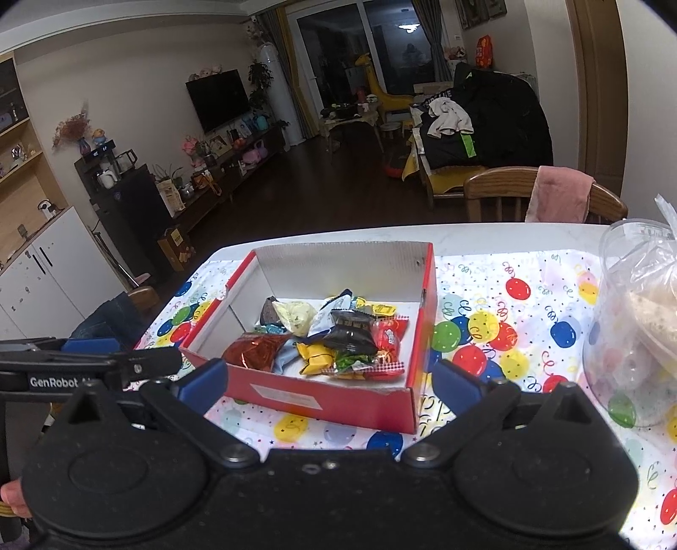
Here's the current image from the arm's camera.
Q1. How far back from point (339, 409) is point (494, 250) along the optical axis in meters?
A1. Point (494, 250) sits 0.19 m further back.

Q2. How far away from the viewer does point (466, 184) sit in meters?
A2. Somewhere near 0.72 m.

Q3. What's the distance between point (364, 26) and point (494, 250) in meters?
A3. 4.77 m or so.

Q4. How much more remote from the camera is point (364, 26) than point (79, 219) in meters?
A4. Around 1.84 m deeper.

